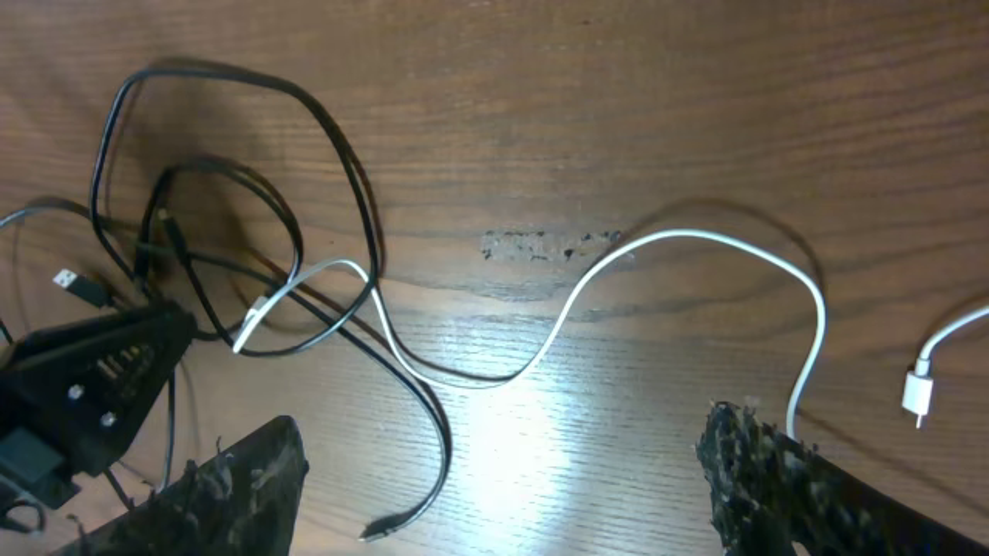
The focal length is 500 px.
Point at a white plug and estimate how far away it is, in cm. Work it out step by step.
Pixel: (918, 388)
Endpoints: (914, 412), (923, 360)
Size in the image = sqrt((923 - 914)**2 + (412 - 360)**2) = 53 px
Physical size ~ 2.5 cm
Depth = focal length * physical size / size in the image = 500 * 2.5 / 53 = 23.6 cm
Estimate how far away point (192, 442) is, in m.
0.39
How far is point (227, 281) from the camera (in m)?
0.34
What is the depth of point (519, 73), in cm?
24.8
